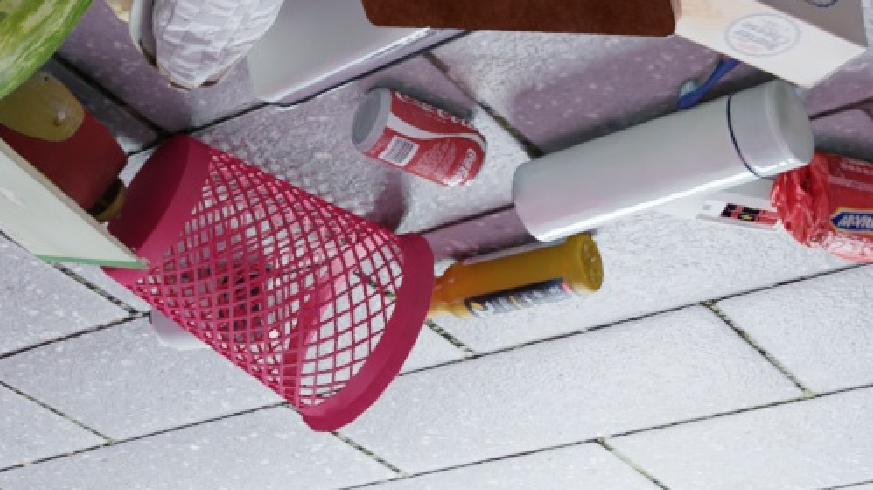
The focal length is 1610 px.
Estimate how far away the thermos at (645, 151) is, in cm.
121.3
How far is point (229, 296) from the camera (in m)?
1.445
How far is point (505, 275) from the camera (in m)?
1.371
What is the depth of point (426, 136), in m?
1.201
